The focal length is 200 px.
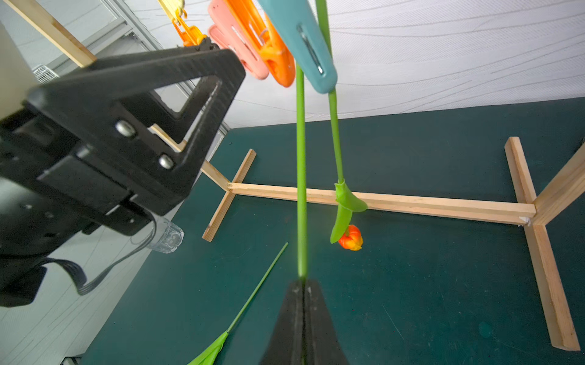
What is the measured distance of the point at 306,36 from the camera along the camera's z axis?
80mm

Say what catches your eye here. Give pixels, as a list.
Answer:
- orange tulip (350, 237)

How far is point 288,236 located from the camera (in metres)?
0.436

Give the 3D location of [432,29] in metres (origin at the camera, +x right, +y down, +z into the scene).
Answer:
(0.251, -0.260, 0.382)

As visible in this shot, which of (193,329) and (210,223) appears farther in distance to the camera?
(210,223)

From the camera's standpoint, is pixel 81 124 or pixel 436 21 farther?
pixel 436 21

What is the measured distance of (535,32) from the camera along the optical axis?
331 millimetres

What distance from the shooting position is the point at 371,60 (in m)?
0.466

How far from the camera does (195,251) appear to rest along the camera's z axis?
519mm

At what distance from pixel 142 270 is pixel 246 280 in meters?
0.356

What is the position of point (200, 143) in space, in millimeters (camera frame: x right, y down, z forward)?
(-53, -18, 111)

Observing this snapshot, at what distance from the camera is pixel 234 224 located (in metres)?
0.519

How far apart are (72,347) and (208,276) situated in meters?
0.415

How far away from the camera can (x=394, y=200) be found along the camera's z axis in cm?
35.3

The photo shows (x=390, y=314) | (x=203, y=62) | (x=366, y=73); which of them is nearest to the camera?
(x=203, y=62)

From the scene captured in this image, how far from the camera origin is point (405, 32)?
0.401 metres

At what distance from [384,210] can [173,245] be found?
53.5cm

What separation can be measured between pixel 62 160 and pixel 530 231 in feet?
1.507
